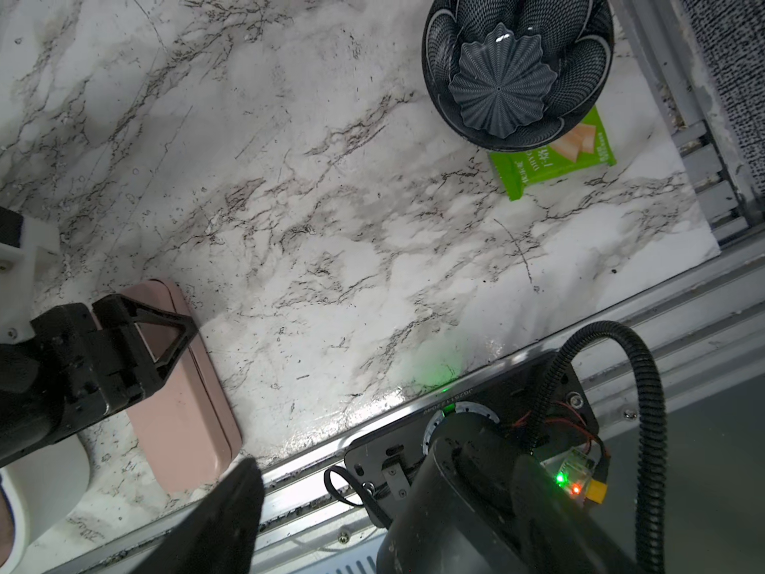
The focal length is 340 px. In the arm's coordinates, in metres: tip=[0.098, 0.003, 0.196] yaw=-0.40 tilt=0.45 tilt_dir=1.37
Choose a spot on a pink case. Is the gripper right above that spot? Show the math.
Pink case: at (185, 424)
Going straight down, the gripper lands at: (413, 351)
Offset right in the image ~ -0.187 m
Offset up in the image ~ -0.055 m
Image right, in the arm's axes = (cos(yaw), sin(yaw)) = (cos(-0.40), sin(-0.40)) = (0.921, -0.389)
Image up, in the arm's axes = (-sin(yaw), cos(yaw)) = (0.389, 0.921)
Move = offset right * image right + offset up * image up = -0.187 * (0.921, -0.389) + (-0.055) * (0.389, 0.921) = (-0.194, 0.022) m
Goal = tip + move = (0.098, 0.003) + (-0.194, 0.022) = (-0.096, 0.025) m
Length of the move = sqrt((-0.194)**2 + 0.022**2) = 0.195 m
Lined up (within 0.02 m)? 0.195 >= 0.02, so no
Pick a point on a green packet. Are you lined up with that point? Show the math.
Green packet: at (582, 148)
Going straight down, the gripper lands at: (413, 351)
Offset right in the image ~ 0.124 m
Offset up in the image ~ 0.147 m
Image right, in the arm's axes = (cos(yaw), sin(yaw)) = (cos(-0.40), sin(-0.40)) = (0.921, -0.389)
Image up, in the arm's axes = (-sin(yaw), cos(yaw)) = (0.389, 0.921)
Move = offset right * image right + offset up * image up = 0.124 * (0.921, -0.389) + 0.147 * (0.389, 0.921) = (0.171, 0.087) m
Goal = tip + move = (0.098, 0.003) + (0.171, 0.087) = (0.269, 0.090) m
Length of the move = sqrt(0.171**2 + 0.087**2) = 0.192 m
Lined up (within 0.02 m)? 0.192 >= 0.02, so no
